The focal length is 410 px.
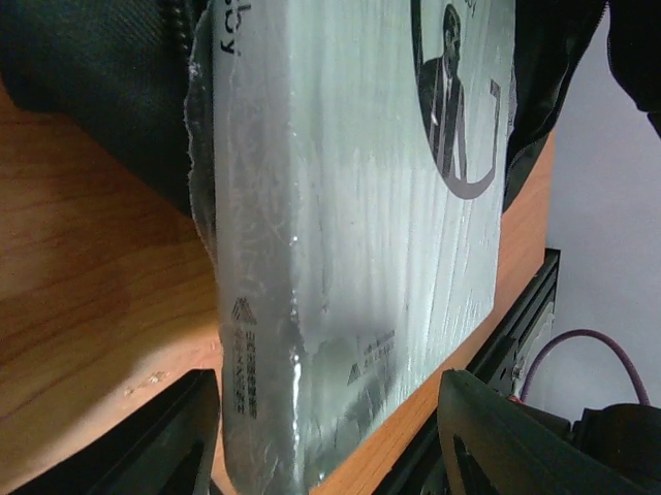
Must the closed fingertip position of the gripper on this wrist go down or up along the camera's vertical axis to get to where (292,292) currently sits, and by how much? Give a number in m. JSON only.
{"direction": "up", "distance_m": 0.027}

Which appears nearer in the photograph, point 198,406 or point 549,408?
point 198,406

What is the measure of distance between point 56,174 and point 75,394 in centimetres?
4.9

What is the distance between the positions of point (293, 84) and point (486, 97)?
0.353 feet

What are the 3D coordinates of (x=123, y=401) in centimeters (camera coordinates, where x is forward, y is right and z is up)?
(10.1, -5.1, -3.8)

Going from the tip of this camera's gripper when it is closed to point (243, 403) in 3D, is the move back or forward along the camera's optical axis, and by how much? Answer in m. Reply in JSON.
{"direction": "back", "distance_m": 0.023}

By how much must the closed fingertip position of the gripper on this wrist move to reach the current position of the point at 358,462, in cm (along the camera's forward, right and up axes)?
(10.2, 1.5, -7.0)

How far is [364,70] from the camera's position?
77 millimetres

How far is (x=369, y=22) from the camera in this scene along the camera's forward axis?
0.250 ft

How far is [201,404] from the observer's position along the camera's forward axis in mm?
77

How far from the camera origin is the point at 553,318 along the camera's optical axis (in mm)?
556

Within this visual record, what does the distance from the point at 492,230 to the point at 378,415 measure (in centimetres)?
10.6

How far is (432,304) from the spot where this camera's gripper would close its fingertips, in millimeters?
44

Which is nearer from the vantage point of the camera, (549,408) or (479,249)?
(479,249)

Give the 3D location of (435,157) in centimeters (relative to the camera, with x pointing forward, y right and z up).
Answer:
(11.0, 3.0, 2.5)

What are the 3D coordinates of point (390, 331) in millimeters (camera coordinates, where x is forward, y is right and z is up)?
(99, 16, -20)

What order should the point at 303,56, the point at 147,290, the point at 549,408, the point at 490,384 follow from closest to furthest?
the point at 303,56, the point at 147,290, the point at 490,384, the point at 549,408

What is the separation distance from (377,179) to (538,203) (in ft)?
1.285

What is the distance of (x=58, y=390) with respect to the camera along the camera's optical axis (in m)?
0.089

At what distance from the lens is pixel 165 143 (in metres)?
0.073

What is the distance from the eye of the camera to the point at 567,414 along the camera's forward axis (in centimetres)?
60.1

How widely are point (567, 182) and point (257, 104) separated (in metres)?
0.544

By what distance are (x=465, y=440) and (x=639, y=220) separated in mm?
537

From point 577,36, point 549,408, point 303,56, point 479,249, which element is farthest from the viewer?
point 549,408

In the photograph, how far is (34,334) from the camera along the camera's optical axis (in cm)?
8.4

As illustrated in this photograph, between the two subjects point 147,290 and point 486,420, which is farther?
point 147,290

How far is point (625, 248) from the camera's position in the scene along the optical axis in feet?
1.600
